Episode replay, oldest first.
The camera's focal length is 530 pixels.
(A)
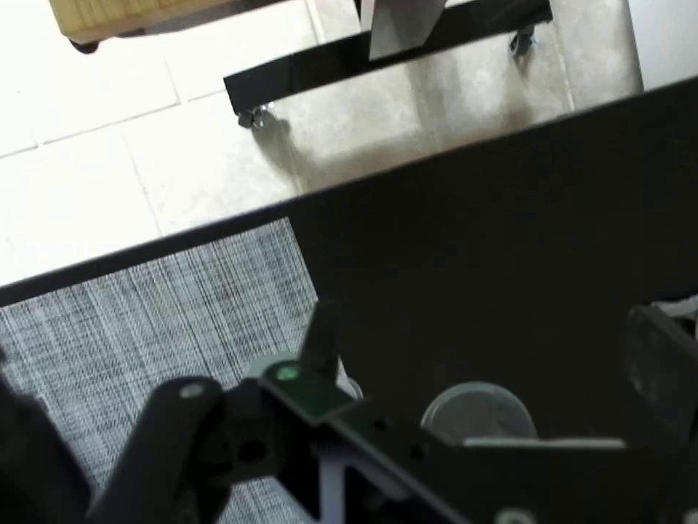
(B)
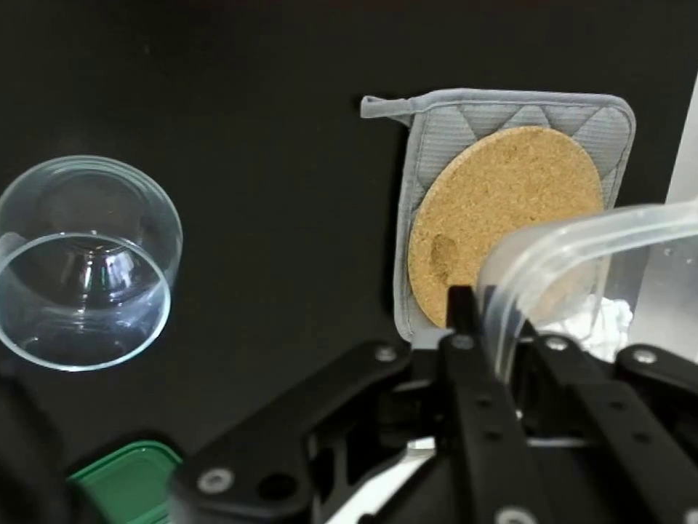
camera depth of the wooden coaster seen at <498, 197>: 401 millimeters
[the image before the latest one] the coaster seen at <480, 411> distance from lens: 423 millimeters
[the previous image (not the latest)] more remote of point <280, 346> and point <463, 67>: point <463, 67>
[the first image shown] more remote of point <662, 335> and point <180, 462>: point <662, 335>
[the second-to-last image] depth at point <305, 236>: 419 millimeters
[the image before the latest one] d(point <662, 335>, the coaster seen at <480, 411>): 307 millimeters
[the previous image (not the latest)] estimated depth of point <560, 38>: 1066 millimeters
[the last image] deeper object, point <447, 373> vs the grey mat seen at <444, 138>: the grey mat seen at <444, 138>
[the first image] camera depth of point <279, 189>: 1143 millimeters
